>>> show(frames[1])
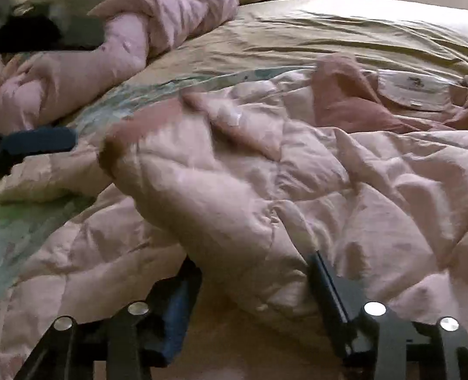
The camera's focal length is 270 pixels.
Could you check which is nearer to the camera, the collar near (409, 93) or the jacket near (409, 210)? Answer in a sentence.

Of the collar near (409, 93) and the jacket near (409, 210), the camera is closer to the jacket.

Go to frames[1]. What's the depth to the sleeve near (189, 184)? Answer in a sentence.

The sleeve near (189, 184) lies at roughly 4.1 inches from the camera.

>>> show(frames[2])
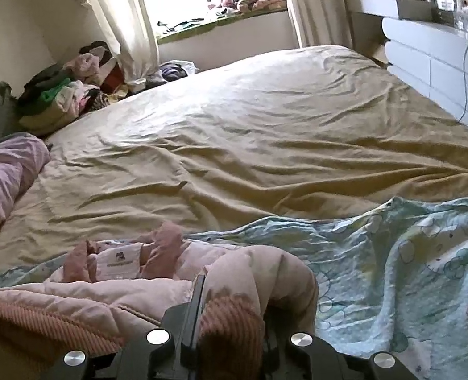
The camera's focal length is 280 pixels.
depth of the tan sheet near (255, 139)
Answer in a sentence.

Looking through the camera, the tan sheet near (255, 139) is about 24.7 inches away.

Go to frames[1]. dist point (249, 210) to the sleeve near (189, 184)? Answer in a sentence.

Measured in 3D, the distance from point (249, 210) to the sleeve near (189, 184) is 1.1 inches.

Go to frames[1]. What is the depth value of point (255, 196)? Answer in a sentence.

From where the picture was taken, point (255, 196) is about 4.8 inches away.

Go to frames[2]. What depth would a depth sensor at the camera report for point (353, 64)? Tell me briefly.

Point (353, 64) appears at a camera distance of 35.8 inches.

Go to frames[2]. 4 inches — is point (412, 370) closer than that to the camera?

Nope.

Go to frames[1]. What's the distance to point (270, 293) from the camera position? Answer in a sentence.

Relative to the camera, point (270, 293) sits at a depth of 4.1 inches.

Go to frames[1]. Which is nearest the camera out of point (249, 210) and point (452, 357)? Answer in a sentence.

Comparing point (249, 210) with point (452, 357), the nearer to the camera is point (452, 357).

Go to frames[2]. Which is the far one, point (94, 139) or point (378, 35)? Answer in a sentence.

Of point (94, 139) and point (378, 35), the one with the larger depth is point (378, 35).

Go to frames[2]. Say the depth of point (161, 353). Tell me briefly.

The image puts point (161, 353) at a depth of 2.5 inches.

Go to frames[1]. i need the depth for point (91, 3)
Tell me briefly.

The camera is separated from point (91, 3) by 40.5 inches.

